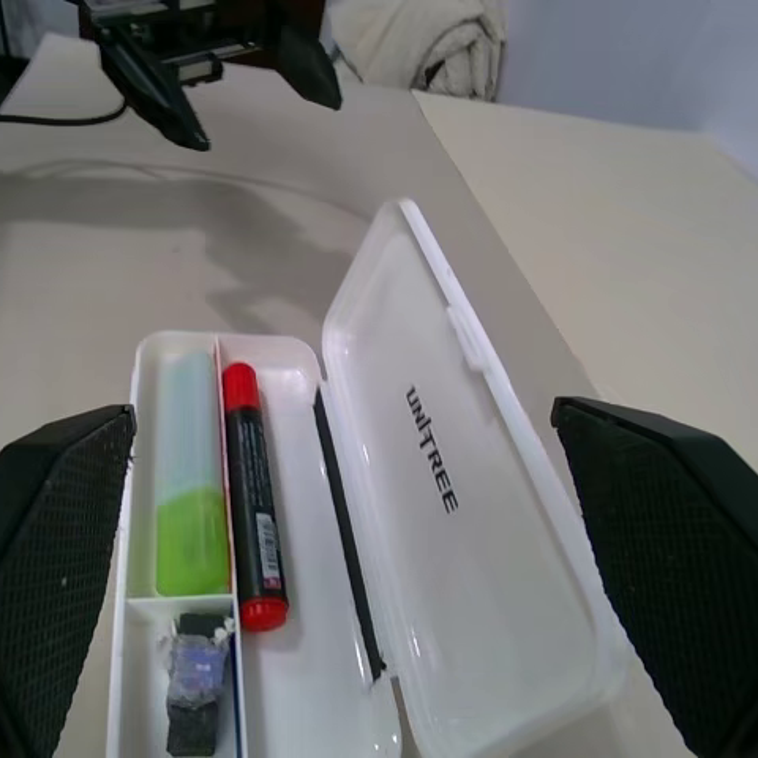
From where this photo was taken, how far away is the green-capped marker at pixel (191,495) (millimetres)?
226

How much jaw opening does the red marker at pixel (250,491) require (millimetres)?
15

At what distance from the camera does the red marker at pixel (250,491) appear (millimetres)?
233

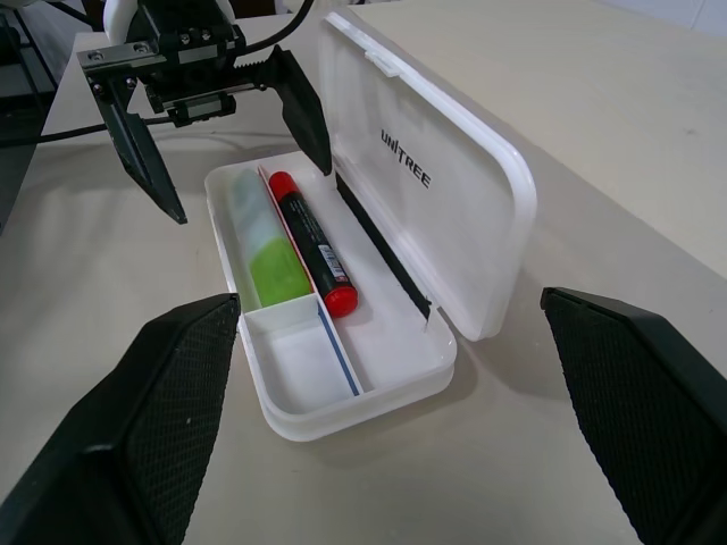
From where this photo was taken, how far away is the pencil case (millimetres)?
237

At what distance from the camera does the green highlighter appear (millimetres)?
234

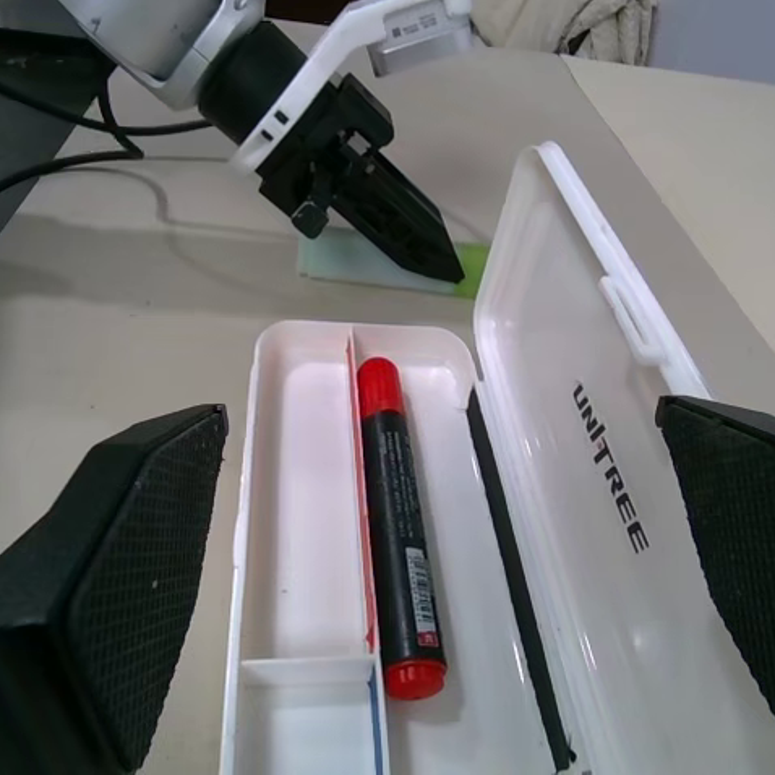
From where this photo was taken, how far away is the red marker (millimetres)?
192

